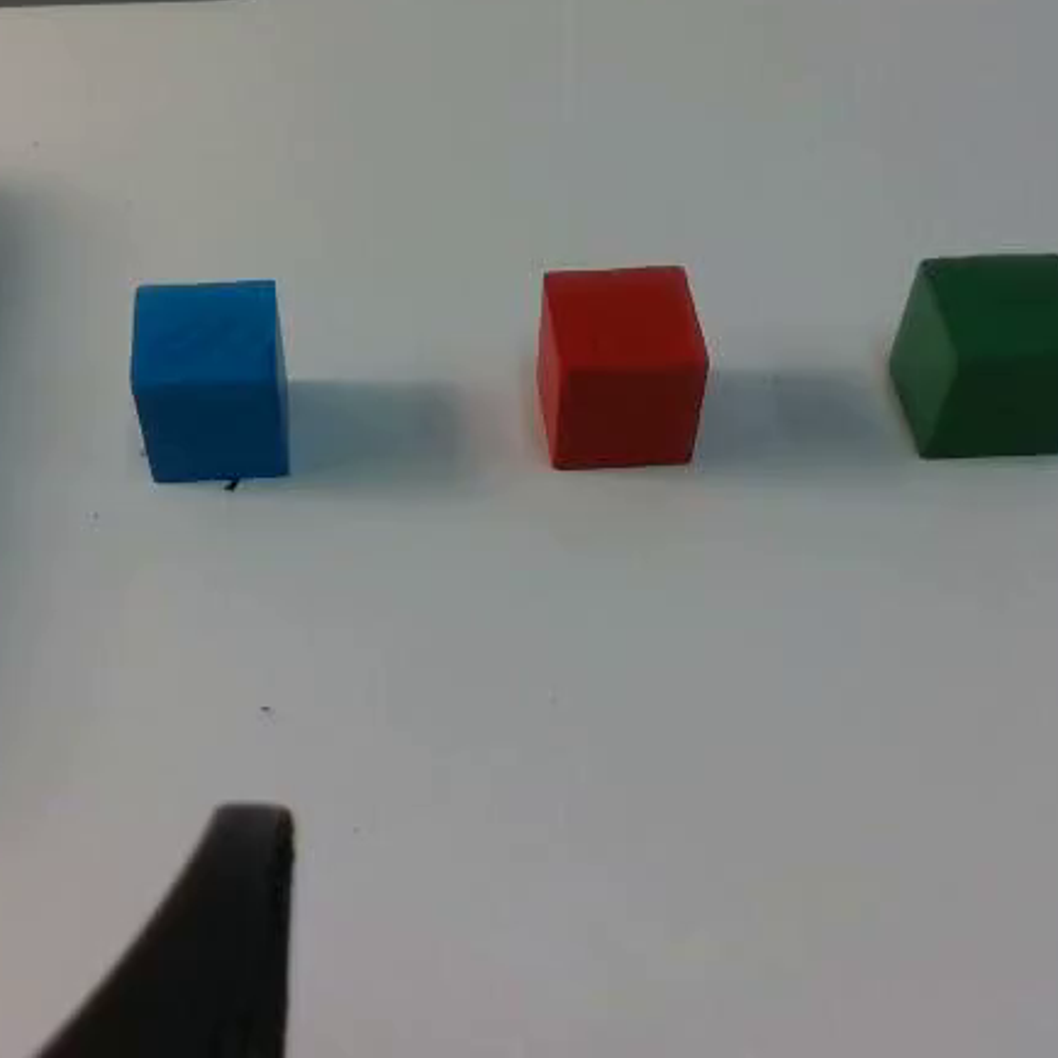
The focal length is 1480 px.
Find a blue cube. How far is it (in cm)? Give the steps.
Location: (210, 383)
Edges: (203, 283), (213, 480)
Size in pixels = sqrt((213 - 203)^2 + (480 - 283)^2) = 197 px
Real size: about 6.6 cm
Distance from the camera = focal length * real size / size in pixels = 1480 * 6.6 / 197 = 49.6 cm
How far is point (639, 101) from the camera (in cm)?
64.0
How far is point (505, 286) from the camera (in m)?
0.56
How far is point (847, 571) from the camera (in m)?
0.47
